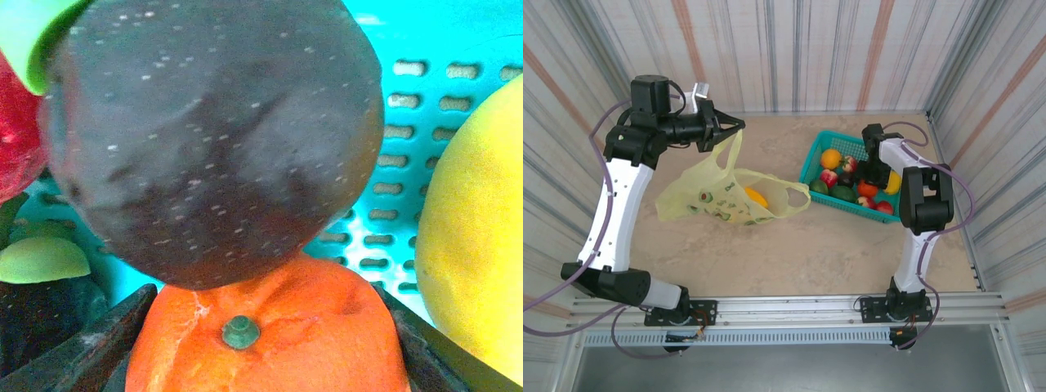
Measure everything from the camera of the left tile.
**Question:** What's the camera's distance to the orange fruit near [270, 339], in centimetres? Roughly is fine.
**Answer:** roughly 7 centimetres

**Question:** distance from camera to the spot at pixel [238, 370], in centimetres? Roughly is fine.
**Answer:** roughly 6 centimetres

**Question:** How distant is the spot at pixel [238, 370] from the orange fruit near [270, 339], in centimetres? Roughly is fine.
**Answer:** roughly 1 centimetre

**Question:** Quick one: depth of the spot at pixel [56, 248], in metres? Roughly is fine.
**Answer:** roughly 0.11 metres

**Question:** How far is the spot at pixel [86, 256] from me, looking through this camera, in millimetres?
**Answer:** roughly 115 millimetres

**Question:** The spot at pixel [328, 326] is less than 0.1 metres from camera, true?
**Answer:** yep

